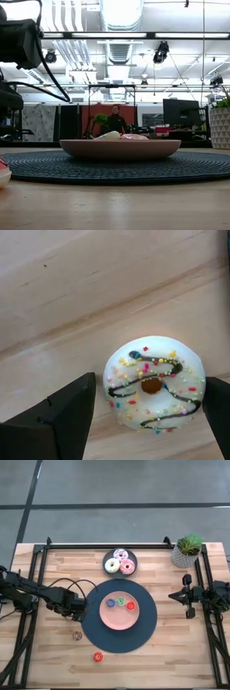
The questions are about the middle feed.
Q: How far back from the lens is the white sprinkled donut near <153, 383> in millimetres? A rough figure will do. Just the number.
A: 98
